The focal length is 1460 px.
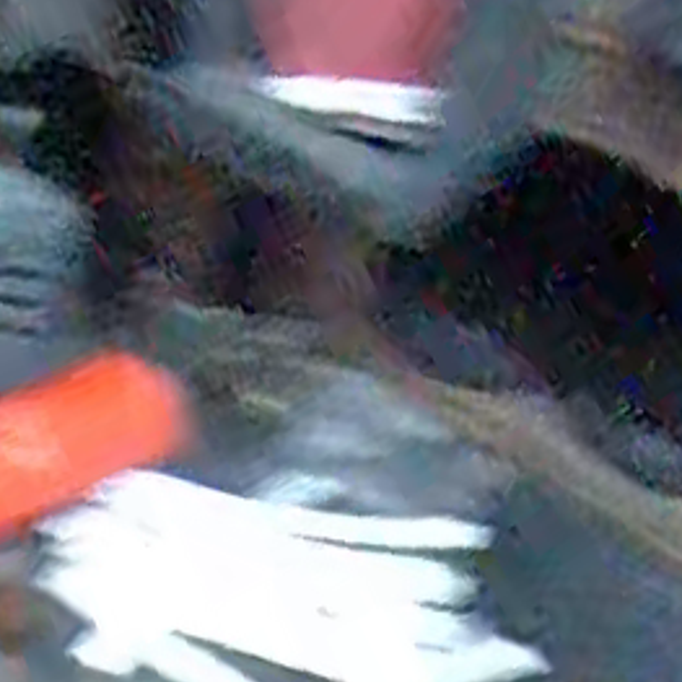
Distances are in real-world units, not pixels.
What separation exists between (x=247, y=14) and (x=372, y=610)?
25.2 cm

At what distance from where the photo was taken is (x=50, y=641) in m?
0.554

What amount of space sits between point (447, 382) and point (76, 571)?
177 millimetres

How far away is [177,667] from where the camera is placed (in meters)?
0.545

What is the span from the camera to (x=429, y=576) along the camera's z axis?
582mm

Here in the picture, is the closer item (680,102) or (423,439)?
(680,102)

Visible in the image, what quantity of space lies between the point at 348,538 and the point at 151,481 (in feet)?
0.274

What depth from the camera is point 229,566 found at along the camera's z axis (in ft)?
1.889

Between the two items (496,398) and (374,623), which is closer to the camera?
(374,623)

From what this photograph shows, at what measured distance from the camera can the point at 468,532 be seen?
62.4 cm

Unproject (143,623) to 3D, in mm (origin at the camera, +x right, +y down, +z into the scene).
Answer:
(-73, 104, 554)

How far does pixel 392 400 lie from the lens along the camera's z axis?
0.648 meters

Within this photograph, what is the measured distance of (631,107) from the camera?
568 mm

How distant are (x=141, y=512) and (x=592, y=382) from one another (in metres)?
0.197

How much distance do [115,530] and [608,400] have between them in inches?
8.37

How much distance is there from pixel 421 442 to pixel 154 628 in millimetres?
157

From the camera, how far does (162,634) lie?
0.551m

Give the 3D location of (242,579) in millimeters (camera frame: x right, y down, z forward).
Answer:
(-37, 91, 571)

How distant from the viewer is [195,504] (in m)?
0.603

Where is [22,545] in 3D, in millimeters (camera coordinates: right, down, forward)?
(-122, 78, 575)

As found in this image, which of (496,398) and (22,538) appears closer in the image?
(22,538)
